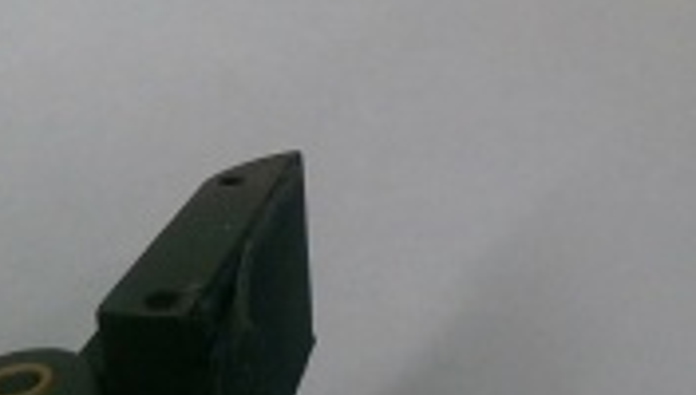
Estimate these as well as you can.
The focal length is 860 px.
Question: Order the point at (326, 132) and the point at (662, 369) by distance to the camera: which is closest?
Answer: The point at (662, 369)

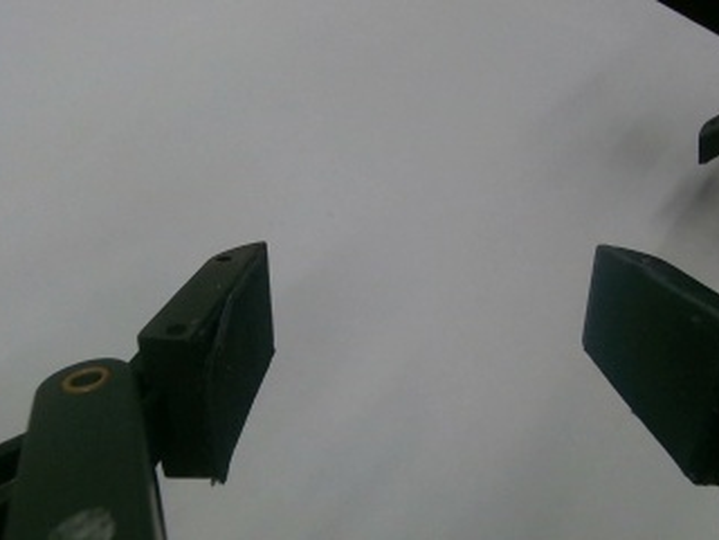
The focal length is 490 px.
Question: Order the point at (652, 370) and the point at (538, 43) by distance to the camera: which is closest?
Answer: The point at (652, 370)

